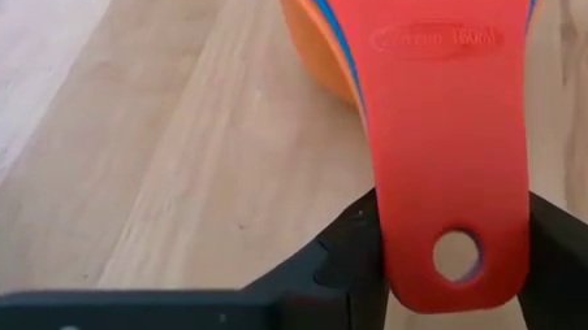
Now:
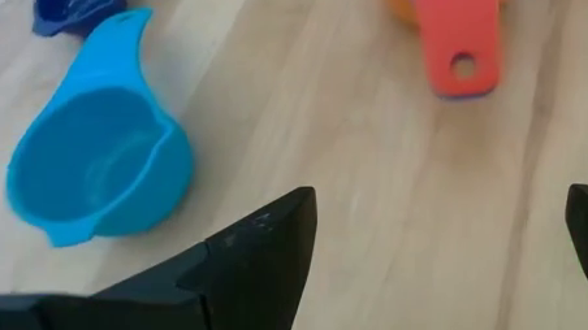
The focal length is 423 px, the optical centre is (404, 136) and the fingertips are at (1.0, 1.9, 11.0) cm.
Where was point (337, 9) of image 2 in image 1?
[232, 82]
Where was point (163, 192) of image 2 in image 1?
out of view
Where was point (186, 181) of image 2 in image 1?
out of view
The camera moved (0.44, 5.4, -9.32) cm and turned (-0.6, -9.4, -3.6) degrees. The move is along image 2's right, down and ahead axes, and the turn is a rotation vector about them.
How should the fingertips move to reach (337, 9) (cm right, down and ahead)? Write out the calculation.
Same point in image 1: (232, 82)
Lens distortion: small
Without the rotation = (232, 82) rotated by (0.6, 9.4, 3.6) degrees = (312, 72)
Shift in y = 72 − 9 = 63 px
Pixels from centre = 72 − 136 = -64 px
Depth = (focal length × move down − pixels from centre × move ahead) ÷ shift = (423 × 5.4 − (-64) × (-9.32)) ÷ 63 = (2284.2 − 596.48) ÷ 63 = 1687.72 ÷ 63 = 26.8 cm
Right of the camera = (x − centre x) × depth ÷ focal length = (337 − 404) × 26.8 ÷ 423 = -4.2 cm
Down from the camera = (y − centre y) × depth ÷ focal length = (9 − 136) × 26.8 ÷ 423 = -8.0 cm
From the fingertips = (right, down, depth) − fingertips = (-4.2, -8.0, 26.8) − (1.0, 1.9, 11.0) = (-5.2, -9.9, 15.8) cm
Is that point where the fingertips would close? no
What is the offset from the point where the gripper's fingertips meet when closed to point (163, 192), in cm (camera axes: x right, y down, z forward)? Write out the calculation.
Same point in image 1: out of view, so can't triangulate
Estimated depth ≈ 19.7 cm
Right of the camera = (x − centre x) × depth ÷ focal length = (163 − 404) × 19.7 ÷ 423 = -11.2 cm
Down from the camera = (y − centre y) × depth ÷ focal length = (192 − 136) × 19.7 ÷ 423 = 2.6 cm
From the fingertips = (right, down, depth) − fingertips = (-11.2, 2.6, 19.7) − (1.0, 1.9, 11.0) = (-12.2, 0.7, 8.7) cm
Is that point where the fingertips would close? no
